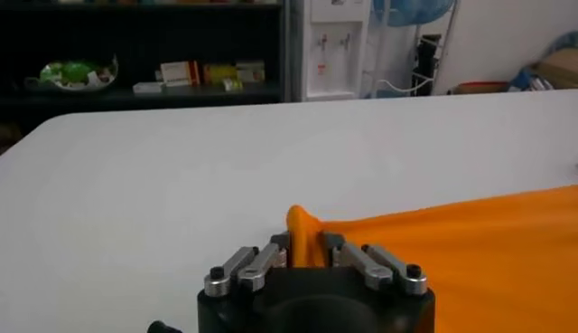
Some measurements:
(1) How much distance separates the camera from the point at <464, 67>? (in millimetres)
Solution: 1926 millimetres
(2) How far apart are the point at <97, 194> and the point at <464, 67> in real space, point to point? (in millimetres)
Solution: 2223 millimetres
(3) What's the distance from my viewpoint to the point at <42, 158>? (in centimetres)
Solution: 31.4 centimetres
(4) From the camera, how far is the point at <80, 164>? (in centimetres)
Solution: 30.4 centimetres
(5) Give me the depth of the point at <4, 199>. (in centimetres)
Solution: 26.0 centimetres
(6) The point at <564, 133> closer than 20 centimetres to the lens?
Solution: No
